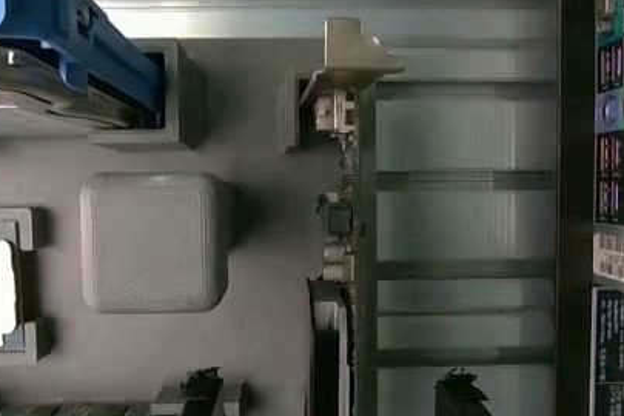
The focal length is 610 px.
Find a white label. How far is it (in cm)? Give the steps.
Location: (617, 256)
Edge pixels: (617, 280), (623, 235)
Size in pixels = √((623 − 617)² + (280 − 235)²) = 45 px
Physical size ≈ 1.8 cm
Distance = focal length × physical size / size in pixels = 610 × 1.8 / 45 = 24.4 cm
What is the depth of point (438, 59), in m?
0.264
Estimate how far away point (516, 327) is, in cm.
27.0
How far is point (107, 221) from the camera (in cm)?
12.2
